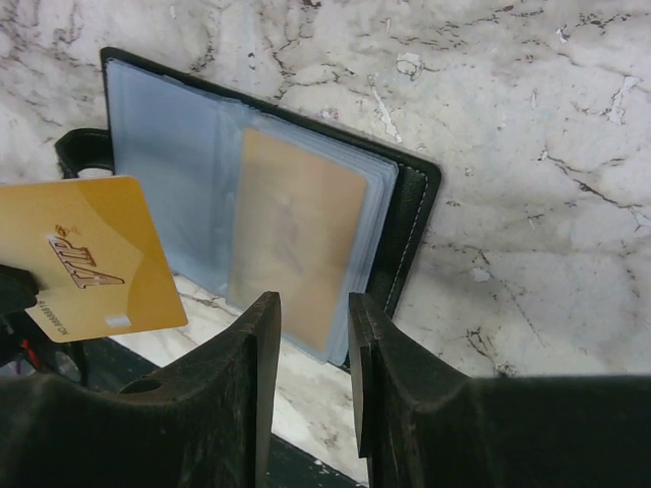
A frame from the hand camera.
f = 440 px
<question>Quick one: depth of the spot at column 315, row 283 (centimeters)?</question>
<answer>Around 17.9 centimeters.</answer>
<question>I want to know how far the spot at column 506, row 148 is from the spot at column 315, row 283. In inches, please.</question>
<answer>About 3.4 inches.</answer>
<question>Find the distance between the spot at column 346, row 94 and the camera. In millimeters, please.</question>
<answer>I'd say 150 millimeters.</answer>
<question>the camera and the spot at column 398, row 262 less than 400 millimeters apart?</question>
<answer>Yes</answer>
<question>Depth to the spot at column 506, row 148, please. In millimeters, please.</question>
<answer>131 millimeters.</answer>
